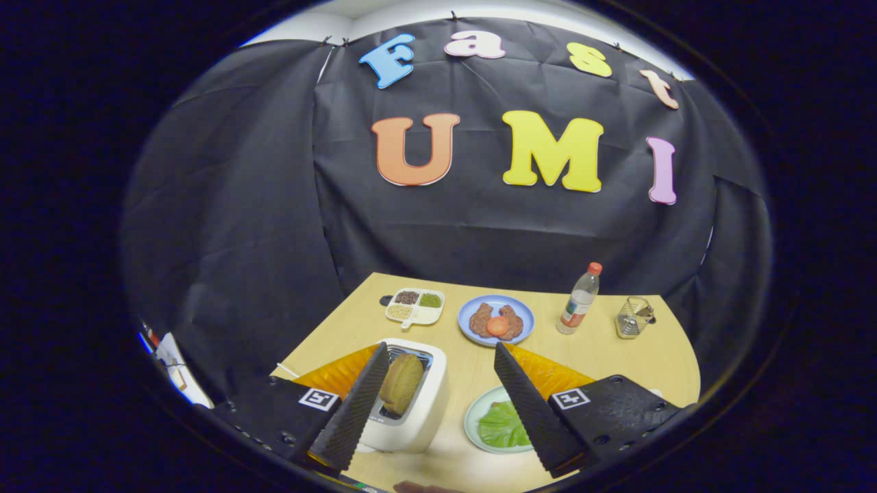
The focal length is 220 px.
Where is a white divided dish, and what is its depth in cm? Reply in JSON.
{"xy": [415, 305], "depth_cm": 60.6}
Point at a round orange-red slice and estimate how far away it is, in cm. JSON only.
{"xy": [497, 326], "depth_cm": 51.4}
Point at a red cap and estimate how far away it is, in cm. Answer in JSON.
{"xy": [595, 270], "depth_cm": 40.7}
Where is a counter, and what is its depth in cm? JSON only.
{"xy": [603, 356], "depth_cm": 38.5}
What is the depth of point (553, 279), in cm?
78.5
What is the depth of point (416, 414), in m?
0.189
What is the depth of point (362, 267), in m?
0.882
